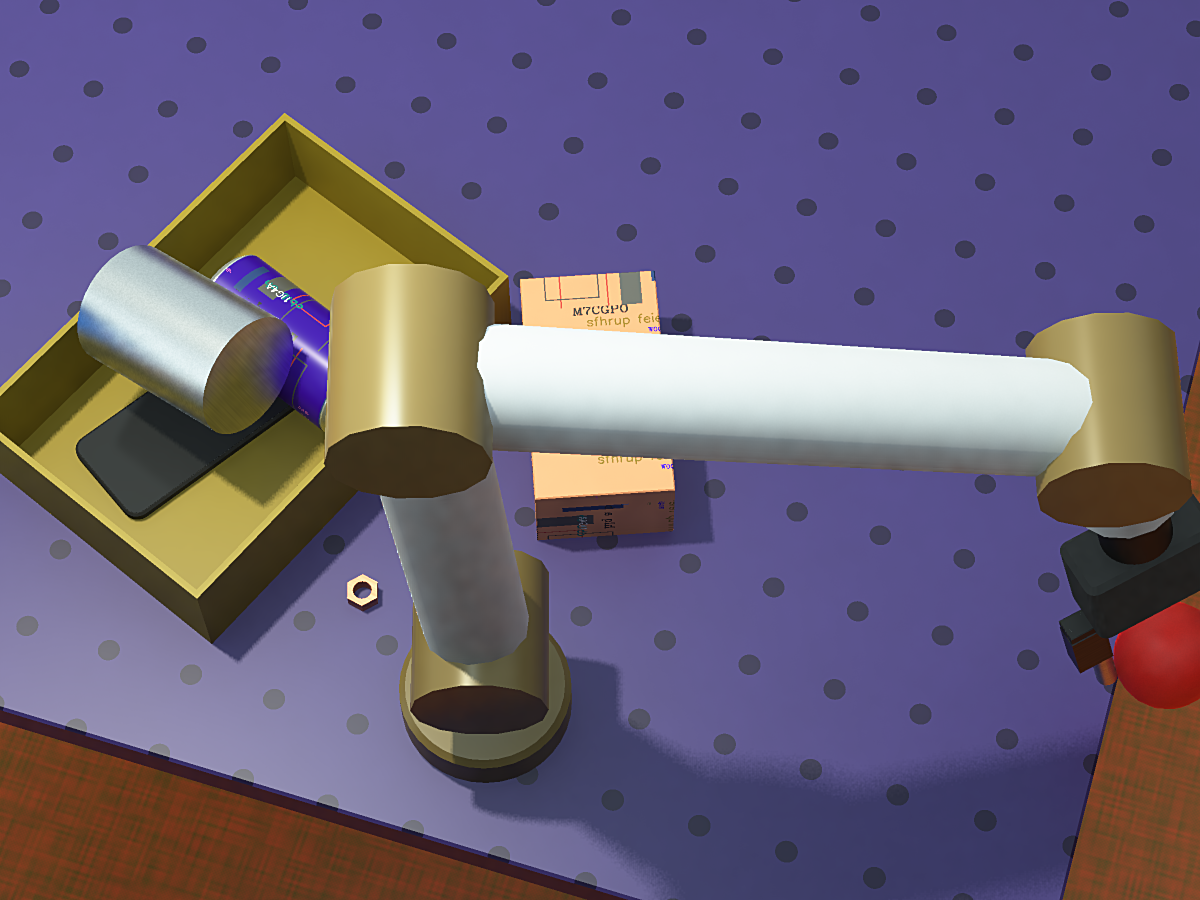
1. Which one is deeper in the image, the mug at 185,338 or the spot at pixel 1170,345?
the mug at 185,338
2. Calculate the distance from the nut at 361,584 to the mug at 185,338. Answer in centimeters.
around 20 centimeters
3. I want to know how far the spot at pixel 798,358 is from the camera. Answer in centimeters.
around 147 centimeters
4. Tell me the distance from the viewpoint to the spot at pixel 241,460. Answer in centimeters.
around 191 centimeters
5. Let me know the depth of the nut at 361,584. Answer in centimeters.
around 187 centimeters
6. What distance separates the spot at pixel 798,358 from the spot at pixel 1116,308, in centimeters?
around 55 centimeters
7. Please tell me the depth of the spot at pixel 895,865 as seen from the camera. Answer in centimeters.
around 179 centimeters
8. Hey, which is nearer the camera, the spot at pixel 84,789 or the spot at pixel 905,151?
the spot at pixel 905,151
